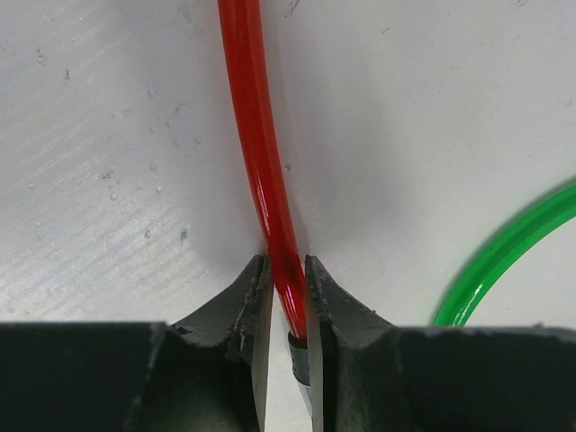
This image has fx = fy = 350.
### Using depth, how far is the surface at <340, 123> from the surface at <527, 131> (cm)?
8.6 centimetres

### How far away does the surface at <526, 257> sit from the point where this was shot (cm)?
18.3 centimetres

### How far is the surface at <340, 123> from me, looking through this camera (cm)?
13.2 centimetres

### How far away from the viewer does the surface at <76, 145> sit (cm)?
11.6 centimetres

